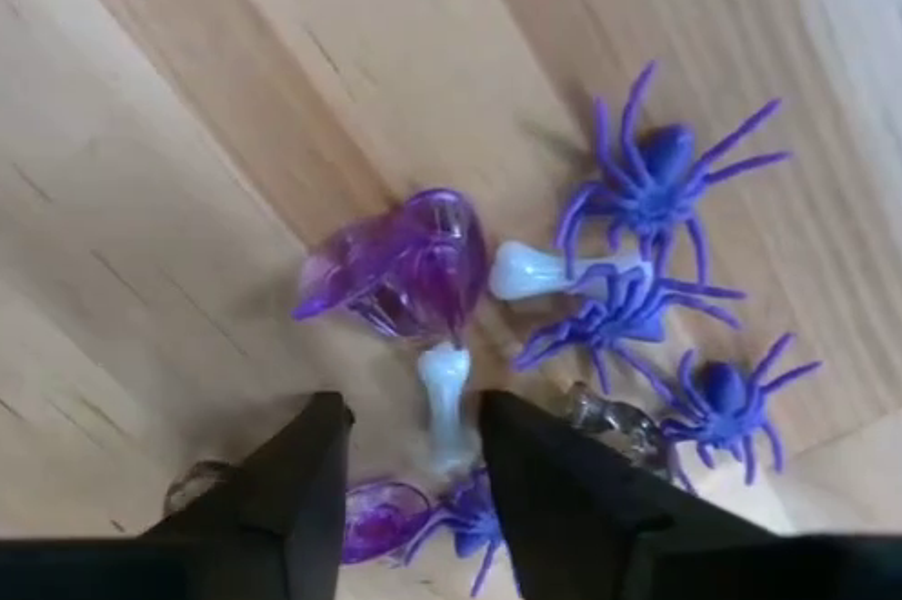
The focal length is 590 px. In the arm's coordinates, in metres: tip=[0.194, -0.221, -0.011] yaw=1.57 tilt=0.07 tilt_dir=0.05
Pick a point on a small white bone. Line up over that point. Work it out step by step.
Small white bone: at (442, 362)
Where the gripper would land: (428, 414)
Gap right in the image ≈ 0.001 m
Gap up in the image ≈ 0.013 m
Image right, in the arm's axes = (cos(yaw), sin(yaw)) = (cos(1.57), sin(1.57)) = (0.001, 1.000)
Image up, in the arm's axes = (-sin(yaw), cos(yaw)) = (-1.000, 0.001)
Move = gap right · image right + gap up · image up = 0.001 · (0.001, 1.000) + 0.013 · (-1.000, 0.001) = (-0.013, 0.001) m
New position = tip + move = (0.194, -0.221) + (-0.013, 0.001) = (0.181, -0.220) m
Length of the move = √((-0.013)² + 0.001²) = 0.013 m
Lined up to begin with (within 0.02 m)? 0.013 < 0.02, so yes
